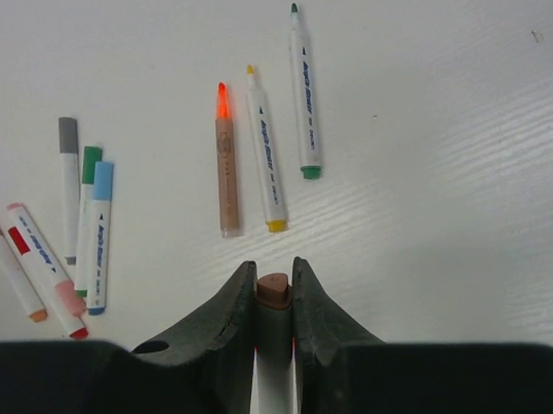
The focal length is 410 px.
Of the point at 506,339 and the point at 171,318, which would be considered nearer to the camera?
the point at 506,339

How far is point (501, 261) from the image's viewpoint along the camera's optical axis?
0.690 feet

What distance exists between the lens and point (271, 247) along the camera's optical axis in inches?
10.51

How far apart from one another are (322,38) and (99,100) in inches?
7.53

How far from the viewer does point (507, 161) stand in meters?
0.211

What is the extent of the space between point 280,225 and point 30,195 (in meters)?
0.248

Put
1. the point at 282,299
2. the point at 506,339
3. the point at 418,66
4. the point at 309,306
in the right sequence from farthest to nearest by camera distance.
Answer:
the point at 418,66
the point at 506,339
the point at 282,299
the point at 309,306

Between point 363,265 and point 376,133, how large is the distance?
7.9 cm

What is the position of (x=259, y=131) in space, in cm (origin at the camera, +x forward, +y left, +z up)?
(26.6, 1.1, 4.9)

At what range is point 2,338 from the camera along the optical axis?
0.380 m

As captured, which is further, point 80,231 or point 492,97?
point 80,231

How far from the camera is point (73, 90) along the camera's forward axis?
0.347m

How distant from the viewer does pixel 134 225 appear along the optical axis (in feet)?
1.036

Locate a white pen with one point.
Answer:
(274,379)

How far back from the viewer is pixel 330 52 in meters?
0.253

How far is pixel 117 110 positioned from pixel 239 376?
0.950ft

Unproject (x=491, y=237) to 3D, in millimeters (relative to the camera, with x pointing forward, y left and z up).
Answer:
(213, -116, -16)

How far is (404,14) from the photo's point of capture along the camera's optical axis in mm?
235
